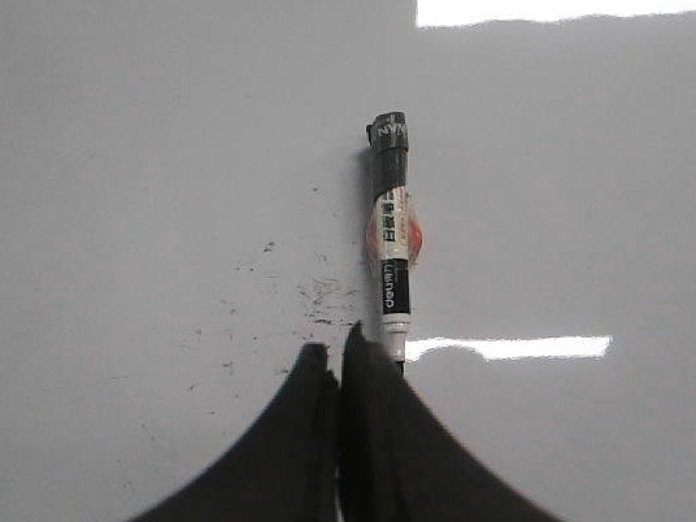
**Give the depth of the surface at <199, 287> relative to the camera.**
It's roughly 34 cm from the lens.

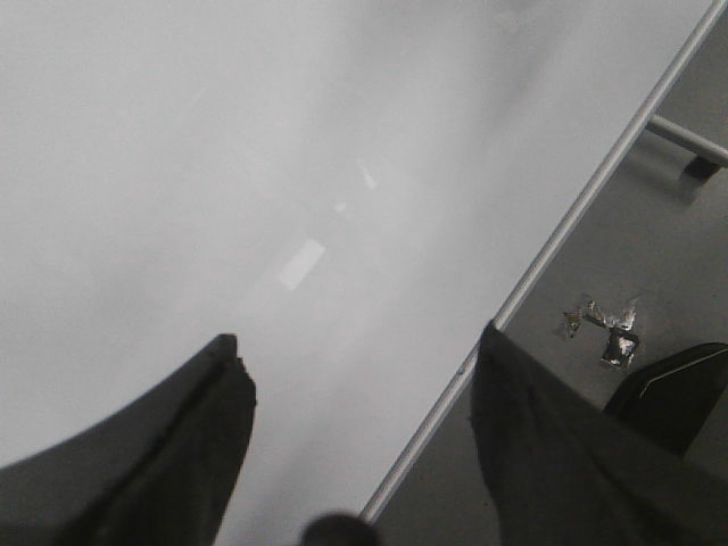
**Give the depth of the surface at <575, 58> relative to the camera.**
It's roughly 38 cm from the lens.

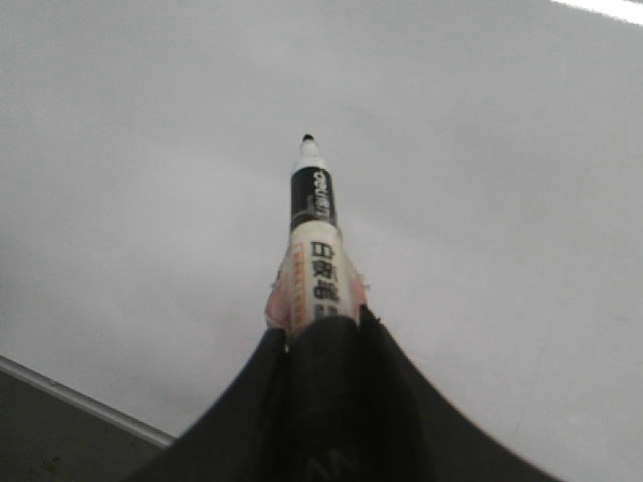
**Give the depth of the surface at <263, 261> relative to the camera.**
It's roughly 33 cm from the lens.

